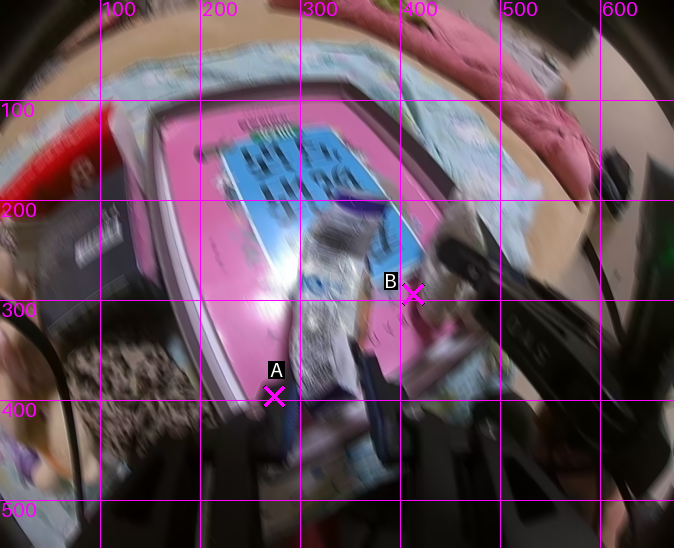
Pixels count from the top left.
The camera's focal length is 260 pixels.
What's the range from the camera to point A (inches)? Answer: 3.5
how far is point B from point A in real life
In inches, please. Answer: 5.0
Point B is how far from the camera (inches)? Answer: 7.1
